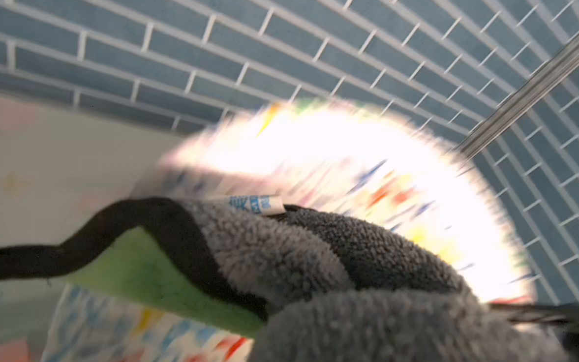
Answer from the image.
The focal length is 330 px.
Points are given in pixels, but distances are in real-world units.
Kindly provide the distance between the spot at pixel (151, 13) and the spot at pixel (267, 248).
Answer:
I'd say 45.0 cm.
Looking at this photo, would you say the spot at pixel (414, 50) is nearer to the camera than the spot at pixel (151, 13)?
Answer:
No
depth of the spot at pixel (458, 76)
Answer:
The spot at pixel (458, 76) sits about 61.3 cm away.
